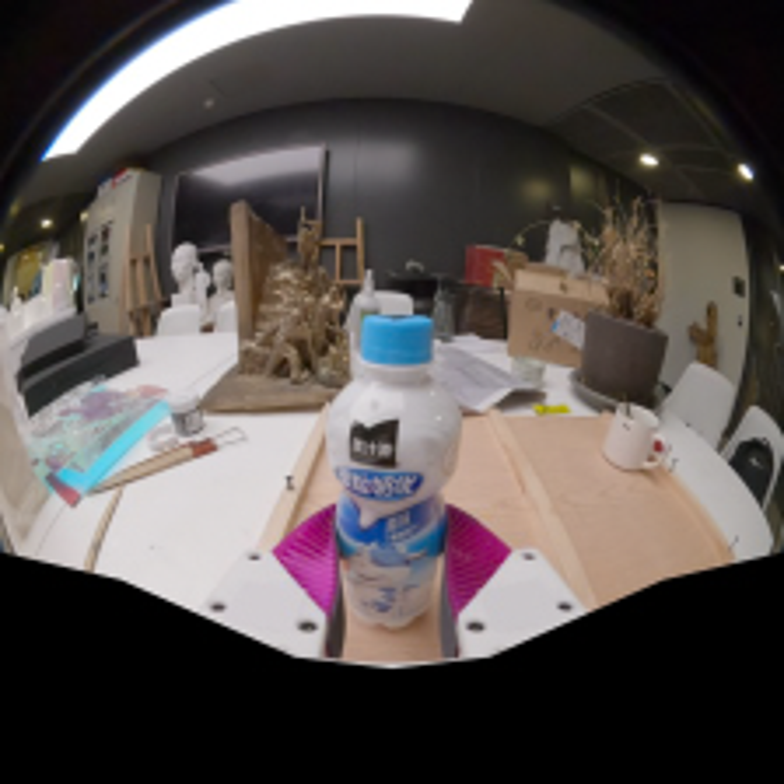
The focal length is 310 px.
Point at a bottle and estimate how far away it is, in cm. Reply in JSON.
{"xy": [393, 435], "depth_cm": 9.8}
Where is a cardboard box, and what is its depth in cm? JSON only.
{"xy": [537, 299], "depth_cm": 81.3}
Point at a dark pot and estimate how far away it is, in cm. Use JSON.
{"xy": [621, 362], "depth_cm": 49.7}
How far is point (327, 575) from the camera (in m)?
0.086
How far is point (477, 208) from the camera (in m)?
2.210
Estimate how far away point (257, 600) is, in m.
0.067
